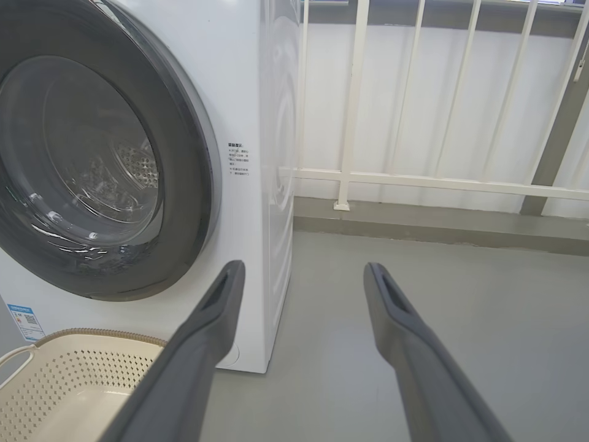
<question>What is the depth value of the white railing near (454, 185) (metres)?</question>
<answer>Somewhere near 1.214 metres.</answer>
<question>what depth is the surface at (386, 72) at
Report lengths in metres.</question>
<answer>It's 1.118 metres away.</answer>
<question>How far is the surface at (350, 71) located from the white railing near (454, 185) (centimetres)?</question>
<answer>Approximately 61.3 centimetres.</answer>
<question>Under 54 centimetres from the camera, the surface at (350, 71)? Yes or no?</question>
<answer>No</answer>
